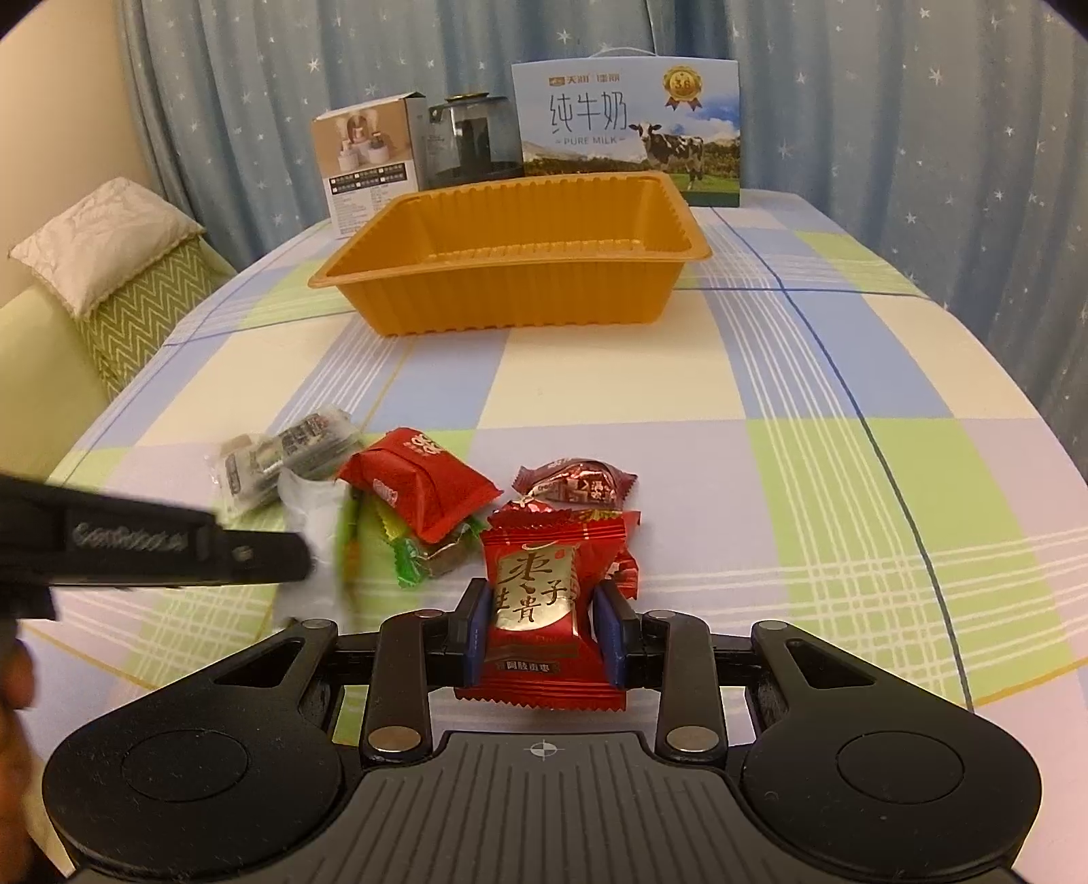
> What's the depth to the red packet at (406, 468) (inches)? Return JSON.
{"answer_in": 8}
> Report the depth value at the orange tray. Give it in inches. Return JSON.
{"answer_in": 12}
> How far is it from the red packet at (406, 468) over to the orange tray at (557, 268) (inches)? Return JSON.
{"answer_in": 7}
